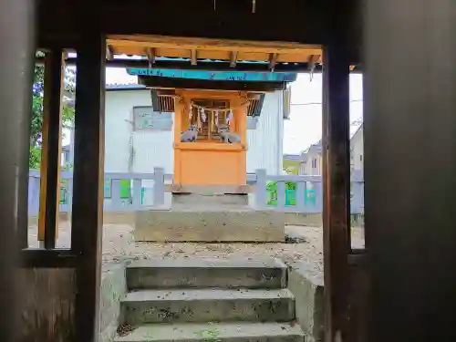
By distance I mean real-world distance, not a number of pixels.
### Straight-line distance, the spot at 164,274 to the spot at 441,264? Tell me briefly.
Around 258 cm, point to point.

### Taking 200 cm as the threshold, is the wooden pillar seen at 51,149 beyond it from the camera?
Yes.

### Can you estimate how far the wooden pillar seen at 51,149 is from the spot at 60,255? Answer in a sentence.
They're about 70 cm apart.

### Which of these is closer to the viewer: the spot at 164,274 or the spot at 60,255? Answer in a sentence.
The spot at 60,255 is closer.

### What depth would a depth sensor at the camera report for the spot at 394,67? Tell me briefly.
Around 224 cm.

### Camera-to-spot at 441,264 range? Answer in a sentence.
That's 222 cm.

